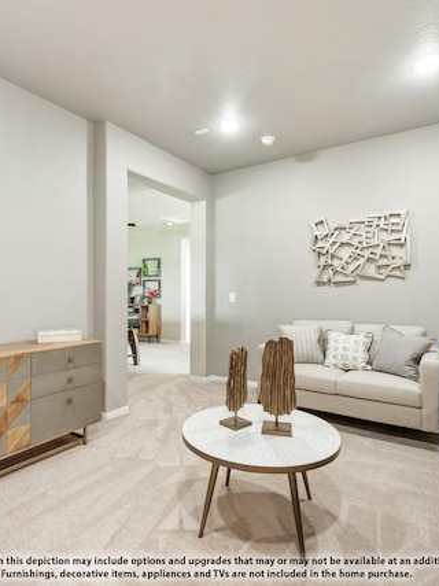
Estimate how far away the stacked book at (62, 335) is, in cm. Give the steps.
Opposite edges: (35, 337), (82, 334)
Real span ≈ 36.9 cm
Span in the image = √((82 - 35)² + (337 - 334)²) = 47 px
Focal length ≈ 360 px
Depth = focal length · real span / span in the image = 360 · 36.9 / 47 = 282.6 cm
